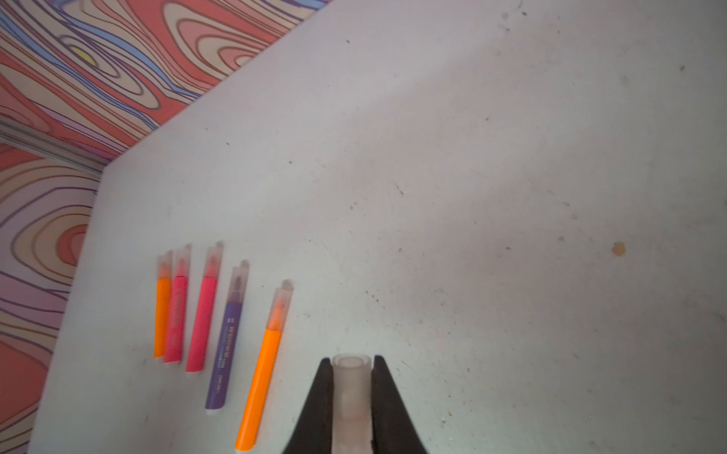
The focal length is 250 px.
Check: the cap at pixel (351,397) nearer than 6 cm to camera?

Nope.

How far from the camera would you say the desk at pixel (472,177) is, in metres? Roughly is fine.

I'd estimate 0.21 m.

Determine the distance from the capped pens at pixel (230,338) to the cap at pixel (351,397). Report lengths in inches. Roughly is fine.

Somewhere around 9 in.

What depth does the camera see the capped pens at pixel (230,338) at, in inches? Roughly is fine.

I'd estimate 11 in.

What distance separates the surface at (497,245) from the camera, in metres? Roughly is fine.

The surface at (497,245) sits about 0.19 m away.

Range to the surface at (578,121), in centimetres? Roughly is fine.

Looks like 19 cm.

